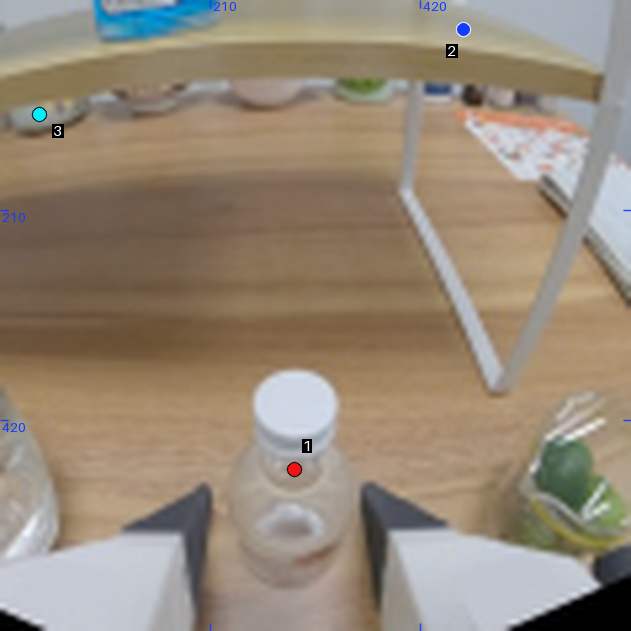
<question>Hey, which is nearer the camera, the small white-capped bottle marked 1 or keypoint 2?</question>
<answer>It's the small white-capped bottle marked 1.</answer>
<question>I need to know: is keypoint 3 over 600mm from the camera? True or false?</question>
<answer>false</answer>
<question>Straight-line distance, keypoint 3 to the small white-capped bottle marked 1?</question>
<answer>It's about 538mm.</answer>
